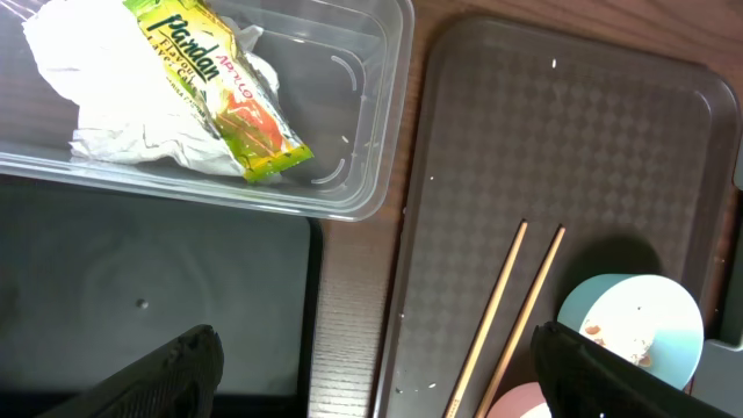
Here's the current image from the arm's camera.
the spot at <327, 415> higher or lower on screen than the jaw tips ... lower
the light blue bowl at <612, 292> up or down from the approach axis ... down
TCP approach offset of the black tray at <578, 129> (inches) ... 10.2
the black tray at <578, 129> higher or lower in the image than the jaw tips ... higher
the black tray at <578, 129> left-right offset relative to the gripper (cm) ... right 18.1
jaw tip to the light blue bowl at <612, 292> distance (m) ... 0.322
